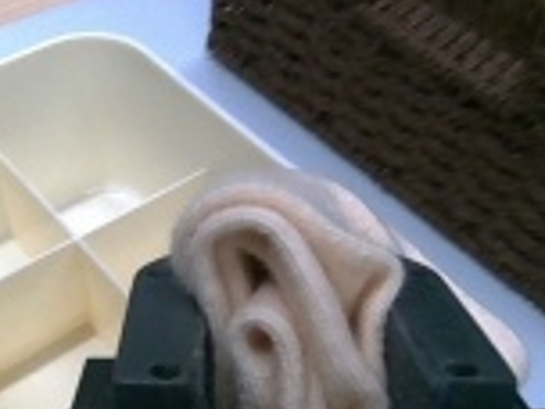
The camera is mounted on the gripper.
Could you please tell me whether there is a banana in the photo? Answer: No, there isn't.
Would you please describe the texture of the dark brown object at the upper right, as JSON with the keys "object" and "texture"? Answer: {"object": "dark brown object", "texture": "woven"}
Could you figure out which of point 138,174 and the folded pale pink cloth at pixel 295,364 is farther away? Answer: point 138,174
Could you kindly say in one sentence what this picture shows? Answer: A dark gripper holds a bunched, pale, soft fabric item beside a cream divided tray, with a dark brown woven container on a light blue surface behind.
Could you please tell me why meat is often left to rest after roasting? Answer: Resting helps the meat keep more of its juices when it is cut.
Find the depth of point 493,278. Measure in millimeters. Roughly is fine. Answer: 329
